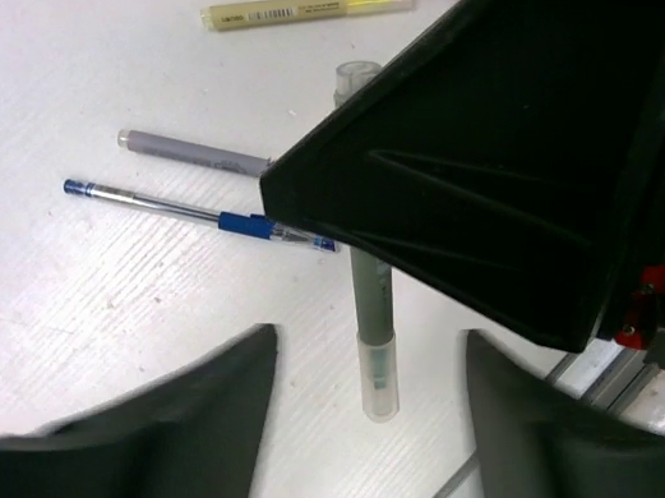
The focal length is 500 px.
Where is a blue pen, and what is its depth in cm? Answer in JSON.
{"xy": [254, 226], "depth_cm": 27.3}
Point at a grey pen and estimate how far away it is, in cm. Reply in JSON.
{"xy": [143, 143], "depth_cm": 26.6}
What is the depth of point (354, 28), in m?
0.29
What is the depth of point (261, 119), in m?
0.28
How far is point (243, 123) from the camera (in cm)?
27.9
